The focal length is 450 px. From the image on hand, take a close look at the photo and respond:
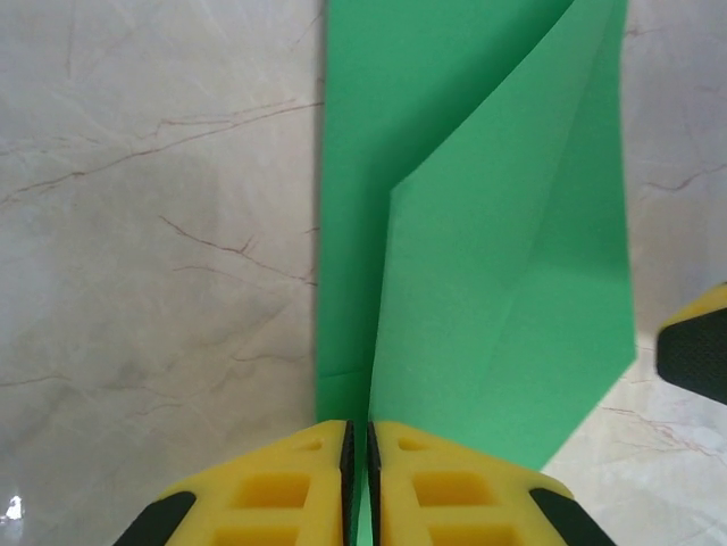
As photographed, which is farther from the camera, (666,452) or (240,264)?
(666,452)

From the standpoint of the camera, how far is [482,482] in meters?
0.07

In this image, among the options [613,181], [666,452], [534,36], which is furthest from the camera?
[666,452]

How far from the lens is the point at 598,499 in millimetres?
153

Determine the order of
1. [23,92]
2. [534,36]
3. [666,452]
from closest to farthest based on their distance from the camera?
[23,92], [534,36], [666,452]

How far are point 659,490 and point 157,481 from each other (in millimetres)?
180

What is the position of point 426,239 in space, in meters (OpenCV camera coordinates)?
(0.017, -0.009, 0.110)

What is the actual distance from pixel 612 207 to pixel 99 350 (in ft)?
0.47

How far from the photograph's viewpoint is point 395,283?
0.11 metres

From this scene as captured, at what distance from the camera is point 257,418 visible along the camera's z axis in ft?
0.31

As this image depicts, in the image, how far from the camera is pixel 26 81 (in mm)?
71

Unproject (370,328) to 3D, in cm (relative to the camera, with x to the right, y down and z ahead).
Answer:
(0.3, 1.3, 10.6)

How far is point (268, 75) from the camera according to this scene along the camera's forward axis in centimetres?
8.7

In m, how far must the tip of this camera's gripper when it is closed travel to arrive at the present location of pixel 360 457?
0.01

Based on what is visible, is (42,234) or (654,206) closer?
(42,234)

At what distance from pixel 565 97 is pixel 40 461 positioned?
0.15m

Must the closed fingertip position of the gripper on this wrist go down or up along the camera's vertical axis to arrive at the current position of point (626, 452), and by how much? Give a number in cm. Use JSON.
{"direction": "down", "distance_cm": 2.8}

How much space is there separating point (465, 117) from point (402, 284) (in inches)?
1.74

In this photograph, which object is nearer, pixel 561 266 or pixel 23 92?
pixel 23 92

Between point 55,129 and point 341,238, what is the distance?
0.06 m

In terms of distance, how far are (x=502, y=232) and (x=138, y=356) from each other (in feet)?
0.30

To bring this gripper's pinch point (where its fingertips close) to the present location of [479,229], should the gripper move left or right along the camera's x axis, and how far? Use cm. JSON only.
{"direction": "right", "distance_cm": 3.1}

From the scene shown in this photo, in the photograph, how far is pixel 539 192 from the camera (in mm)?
124

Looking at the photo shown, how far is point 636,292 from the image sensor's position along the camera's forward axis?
0.15 m

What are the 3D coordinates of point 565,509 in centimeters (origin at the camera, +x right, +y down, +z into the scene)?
(2.7, 3.1, 5.8)

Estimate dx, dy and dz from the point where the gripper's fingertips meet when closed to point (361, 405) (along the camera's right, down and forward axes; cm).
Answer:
(0.0, -0.4, 1.4)

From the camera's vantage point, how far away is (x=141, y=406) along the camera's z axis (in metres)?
0.09
